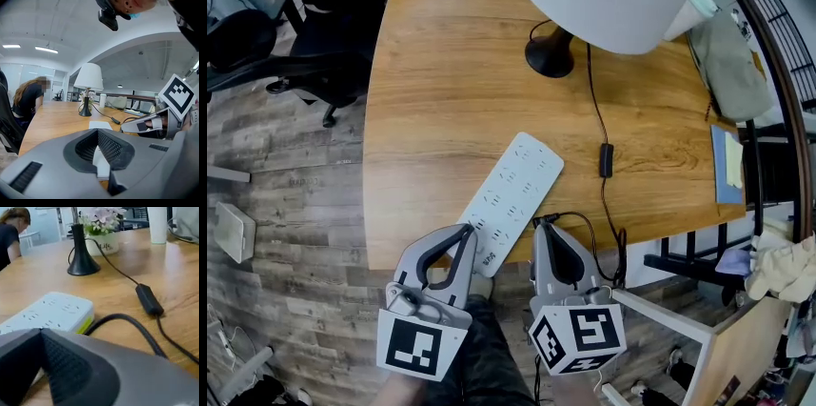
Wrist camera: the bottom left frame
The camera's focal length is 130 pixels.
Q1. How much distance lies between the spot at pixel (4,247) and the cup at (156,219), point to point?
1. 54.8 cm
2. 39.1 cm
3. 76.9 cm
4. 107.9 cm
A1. 3

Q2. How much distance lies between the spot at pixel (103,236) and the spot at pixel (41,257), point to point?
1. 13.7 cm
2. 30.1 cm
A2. 2

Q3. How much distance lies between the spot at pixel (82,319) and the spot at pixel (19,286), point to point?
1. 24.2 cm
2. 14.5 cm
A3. 1

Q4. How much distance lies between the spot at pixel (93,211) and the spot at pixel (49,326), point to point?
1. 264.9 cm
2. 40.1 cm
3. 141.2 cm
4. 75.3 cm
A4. 2

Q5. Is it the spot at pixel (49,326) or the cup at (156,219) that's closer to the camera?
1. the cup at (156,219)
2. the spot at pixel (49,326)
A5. 2

